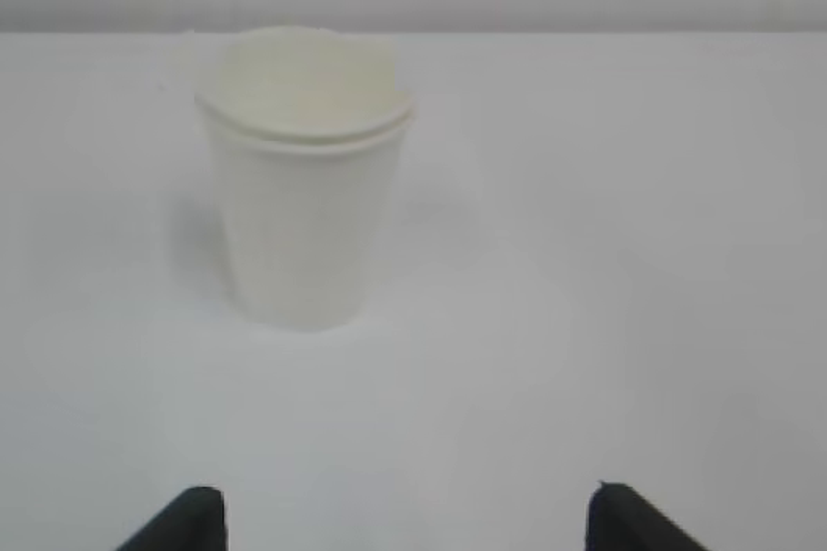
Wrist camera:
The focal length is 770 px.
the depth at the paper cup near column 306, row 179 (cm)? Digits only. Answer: 24.0
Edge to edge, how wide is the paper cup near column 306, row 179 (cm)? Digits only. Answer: 6.2
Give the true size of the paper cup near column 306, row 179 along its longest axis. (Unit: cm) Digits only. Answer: 10.6
